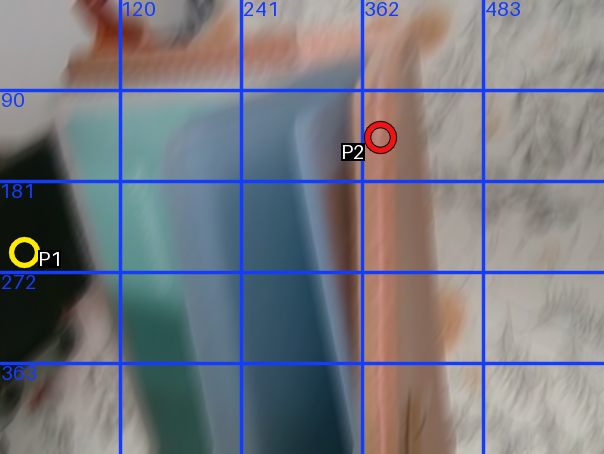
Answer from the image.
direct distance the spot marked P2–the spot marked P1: 12.8cm
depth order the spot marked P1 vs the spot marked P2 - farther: the spot marked P1
